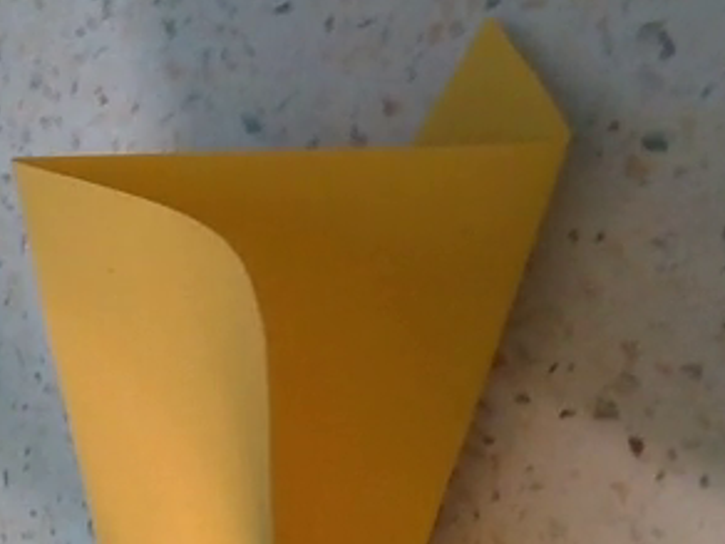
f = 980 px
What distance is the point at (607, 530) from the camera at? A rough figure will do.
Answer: 12 cm
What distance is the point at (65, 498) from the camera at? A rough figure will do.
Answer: 21 cm
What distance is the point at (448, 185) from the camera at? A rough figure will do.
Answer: 11 cm
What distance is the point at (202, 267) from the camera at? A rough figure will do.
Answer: 10 cm
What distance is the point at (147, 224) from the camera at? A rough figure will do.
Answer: 11 cm
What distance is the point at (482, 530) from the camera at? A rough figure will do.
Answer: 14 cm
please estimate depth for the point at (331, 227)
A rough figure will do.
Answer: 10 cm
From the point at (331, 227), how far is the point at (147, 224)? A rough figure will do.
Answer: 2 cm
